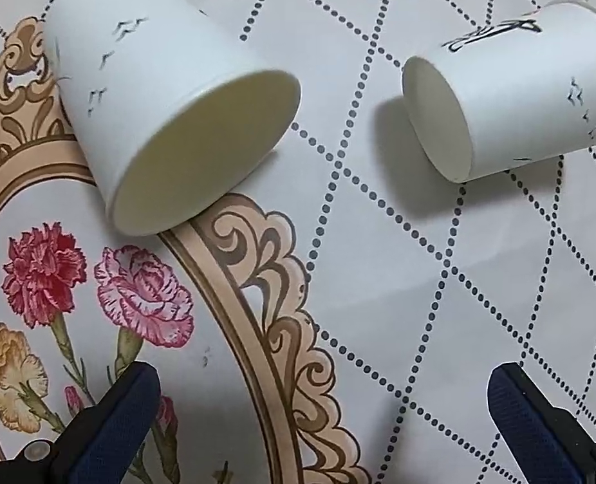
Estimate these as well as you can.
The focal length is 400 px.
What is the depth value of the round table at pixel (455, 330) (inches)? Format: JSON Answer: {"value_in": 6.4}
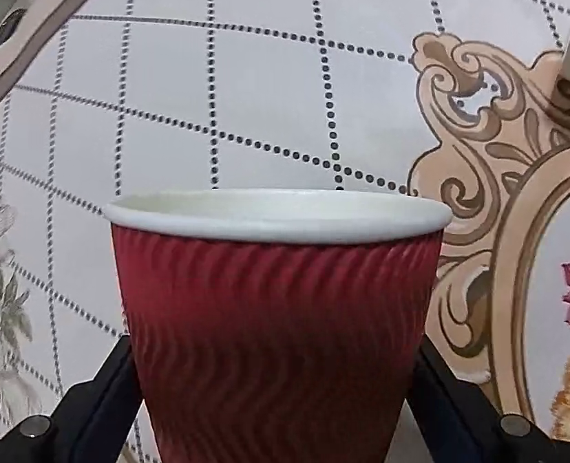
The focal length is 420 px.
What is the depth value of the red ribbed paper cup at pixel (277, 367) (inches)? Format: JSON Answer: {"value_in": 2.8}
